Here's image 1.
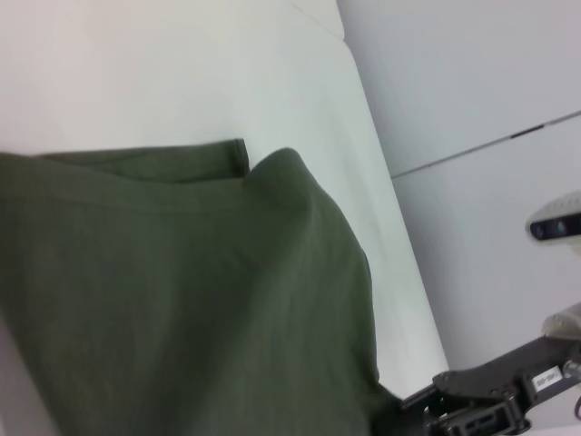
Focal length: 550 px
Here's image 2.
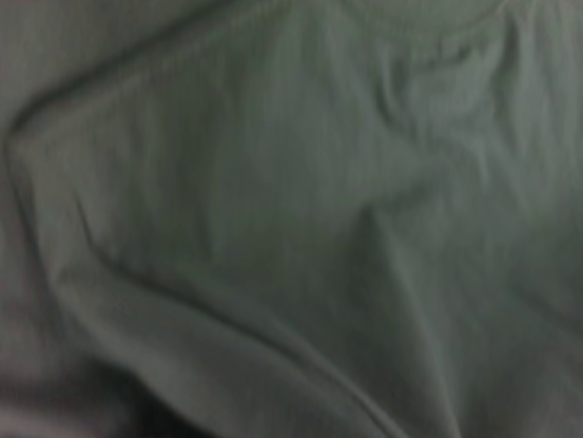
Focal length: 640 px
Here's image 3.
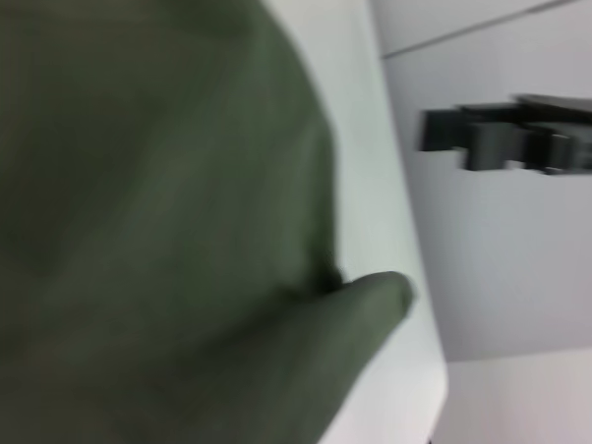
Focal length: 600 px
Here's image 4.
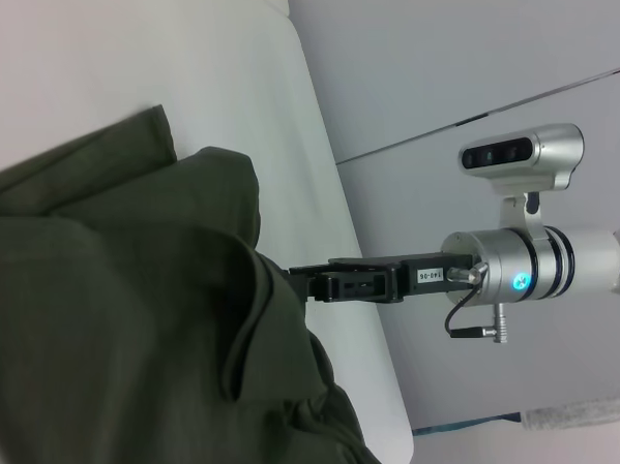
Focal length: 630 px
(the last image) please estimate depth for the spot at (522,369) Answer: roughly 0.805 m
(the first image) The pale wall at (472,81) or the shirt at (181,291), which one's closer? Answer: the shirt
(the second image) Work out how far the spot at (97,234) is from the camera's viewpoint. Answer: roughly 0.230 m
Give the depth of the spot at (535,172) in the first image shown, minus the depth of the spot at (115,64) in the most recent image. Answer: 0.300 m
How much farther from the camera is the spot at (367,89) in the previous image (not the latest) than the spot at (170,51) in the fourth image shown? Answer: 0.138 m
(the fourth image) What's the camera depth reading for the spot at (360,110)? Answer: roughly 0.841 m
